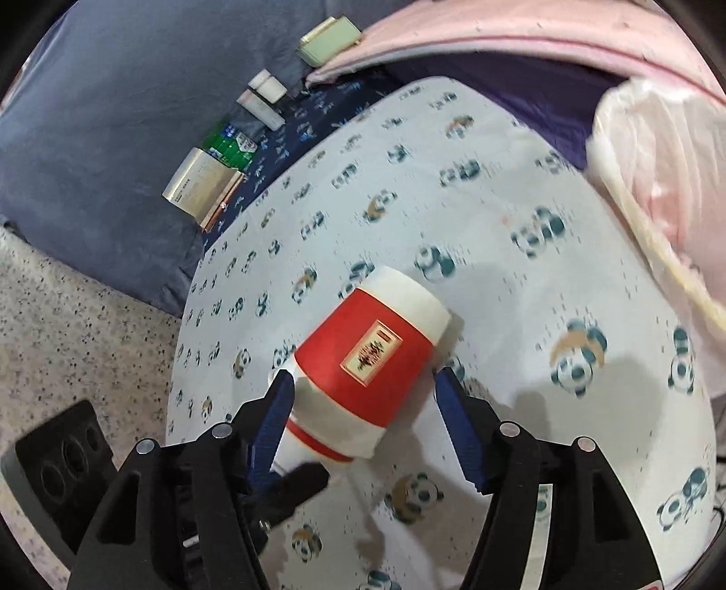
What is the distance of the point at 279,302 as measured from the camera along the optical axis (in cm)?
27.8

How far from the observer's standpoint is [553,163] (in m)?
0.147

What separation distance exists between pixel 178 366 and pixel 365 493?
1.537 feet

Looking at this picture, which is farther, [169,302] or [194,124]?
[169,302]

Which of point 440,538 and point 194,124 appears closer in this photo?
point 440,538

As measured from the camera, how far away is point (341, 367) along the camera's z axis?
12.1 cm

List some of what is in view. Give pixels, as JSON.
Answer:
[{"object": "pink plastic bag", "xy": [658, 182]}]

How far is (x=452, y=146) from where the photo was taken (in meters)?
0.214

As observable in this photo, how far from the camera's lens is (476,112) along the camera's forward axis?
0.702 feet

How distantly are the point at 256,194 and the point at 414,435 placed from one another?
62.6 cm

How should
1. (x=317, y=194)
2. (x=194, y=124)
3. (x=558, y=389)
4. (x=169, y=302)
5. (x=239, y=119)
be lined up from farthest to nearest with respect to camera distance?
(x=169, y=302) > (x=239, y=119) > (x=194, y=124) > (x=317, y=194) > (x=558, y=389)

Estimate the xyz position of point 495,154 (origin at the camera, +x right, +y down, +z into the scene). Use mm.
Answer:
(103, -120, 182)

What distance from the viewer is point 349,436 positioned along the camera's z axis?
11.7 cm

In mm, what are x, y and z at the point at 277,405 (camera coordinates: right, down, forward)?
(-32, 36, 94)

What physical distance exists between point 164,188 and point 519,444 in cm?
108.1

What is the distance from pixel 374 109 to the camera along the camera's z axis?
34.4cm

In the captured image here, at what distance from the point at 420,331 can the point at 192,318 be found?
504mm

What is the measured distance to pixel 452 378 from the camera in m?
0.105
